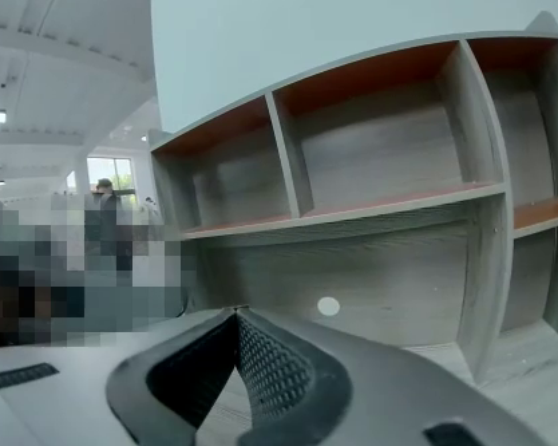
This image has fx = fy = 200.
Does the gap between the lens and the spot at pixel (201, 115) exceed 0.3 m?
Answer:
Yes
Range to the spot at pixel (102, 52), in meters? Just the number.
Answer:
1.093
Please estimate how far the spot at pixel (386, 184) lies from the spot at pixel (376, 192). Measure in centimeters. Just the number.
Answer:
2.4
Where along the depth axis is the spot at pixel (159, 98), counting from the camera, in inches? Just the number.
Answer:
20.2
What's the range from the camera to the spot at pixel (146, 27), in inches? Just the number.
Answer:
42.6
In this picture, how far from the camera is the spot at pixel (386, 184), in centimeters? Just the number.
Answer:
37.8
